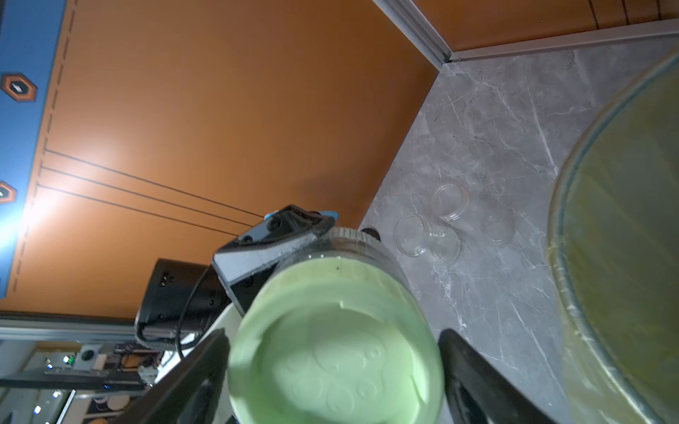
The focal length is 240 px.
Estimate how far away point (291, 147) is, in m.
0.648
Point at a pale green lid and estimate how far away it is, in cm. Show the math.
Pixel: (333, 357)
Edge pixels: (233, 340), (434, 340)
Apparent span = 434 - 233 = 201 px
Actual span ≈ 6.8 cm
Distance from the camera = focal length * actual span / apparent span = 240 * 6.8 / 201 = 8.1 cm
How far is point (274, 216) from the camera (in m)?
0.167
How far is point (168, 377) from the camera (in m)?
0.070
